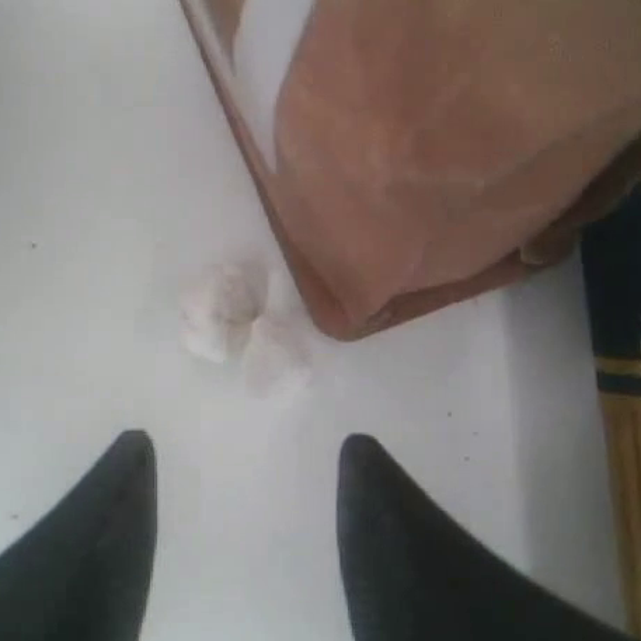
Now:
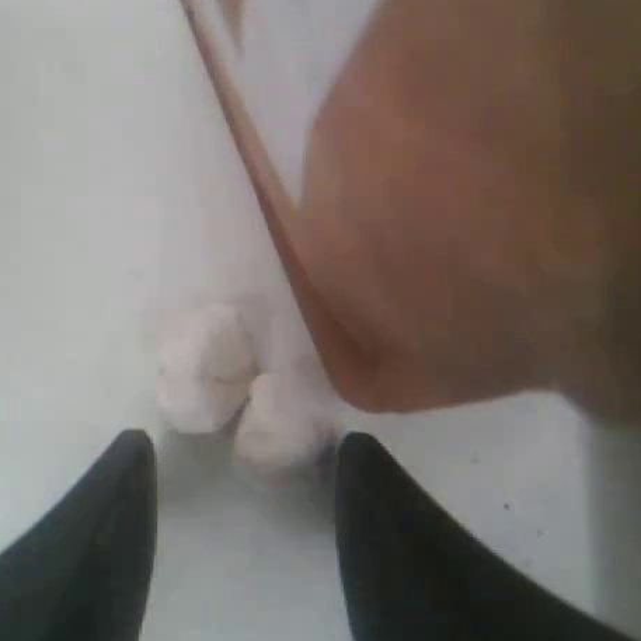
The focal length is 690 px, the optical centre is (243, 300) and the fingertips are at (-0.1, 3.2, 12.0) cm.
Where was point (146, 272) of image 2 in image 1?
[170, 243]
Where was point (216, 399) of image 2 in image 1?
[227, 336]
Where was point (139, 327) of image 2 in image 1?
[166, 285]
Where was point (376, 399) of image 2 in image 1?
[347, 330]
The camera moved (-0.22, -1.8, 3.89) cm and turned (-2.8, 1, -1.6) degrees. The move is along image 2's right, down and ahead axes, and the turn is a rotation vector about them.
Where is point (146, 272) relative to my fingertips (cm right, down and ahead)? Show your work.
In image 1: (170, 243)
Lens distortion: small
With the camera's turn undone = (170, 243) rotated by (2.8, -1, 1.6) degrees = (159, 207)
Disparity in y = 207 - 272 = -65 px
Pixels from centre = 207 - 300 = -93 px
Depth = (focal length × move down - pixels from centre × move ahead) / disparity = (690 × (-1.8) - (-93) × 3.89) / (-65) = (-1242 - (-361.77)) / (-65) = -880.23 / (-65) = 13.5 cm
Right of the camera = (x - centre x) × depth / focal length = (146 - 243) × 13.5 / 690 = -1.9 cm
Down from the camera = (y - centre y) × depth / focal length = (272 - 300) × 13.5 / 690 = -0.5 cm
From the fingertips = (right, down, depth) - fingertips = (-1.9, -0.5, 13.5) - (-0.1, 3.2, 12.0) = (-1.8, -3.7, 1.5) cm
Would closing now pinch that exact spot? no
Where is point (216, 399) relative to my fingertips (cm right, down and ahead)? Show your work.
In image 1: (227, 336)
Lens distortion: small
With the camera's turn undone = (227, 336) rotated by (2.8, -1, 1.6) degrees = (214, 302)
Disparity in y = 302 - 399 = -97 px
Pixels from centre = 302 - 300 = 2 px
Depth = (focal length × move down - pixels from centre × move ahead) / disparity = (690 × (-1.8) - 2 × 3.89) / (-97) = (-1242 - 7.78) / (-97) = -1249.78 / (-97) = 12.9 cm
Right of the camera = (x - centre x) × depth / focal length = (216 - 243) × 12.9 / 690 = -0.5 cm
Down from the camera = (y - centre y) × depth / focal length = (399 - 300) × 12.9 / 690 = 1.9 cm
From the fingertips = (right, down, depth) - fingertips = (-0.5, 1.9, 12.9) - (-0.1, 3.2, 12.0) = (-0.4, -1.3, 0.9) cm
Would closing now pinch that exact spot? maybe
